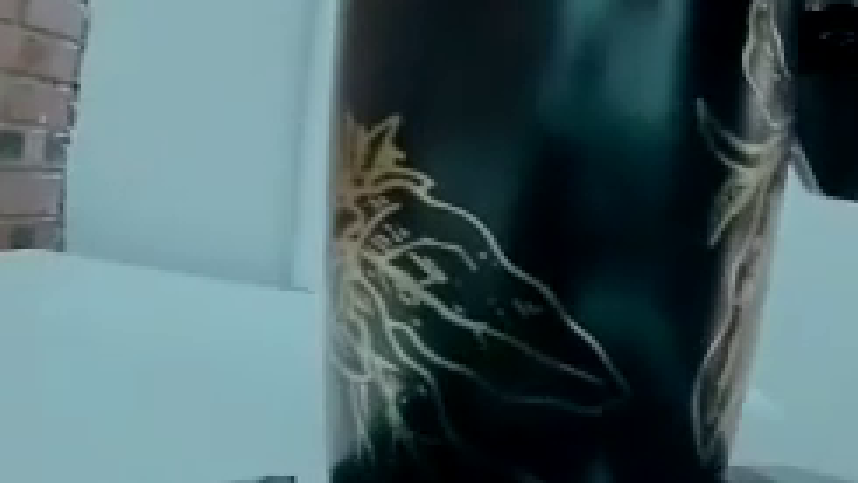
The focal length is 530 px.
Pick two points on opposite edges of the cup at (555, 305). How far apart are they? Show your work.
Actual span ≈ 7.2 cm
Opposite edges: (332, 296), (759, 315)
Span in pixels = √((759 − 332)² + (315 − 296)²) = 427 px
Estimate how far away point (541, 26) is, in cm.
6.8
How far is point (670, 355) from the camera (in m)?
0.075
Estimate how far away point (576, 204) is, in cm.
7.0
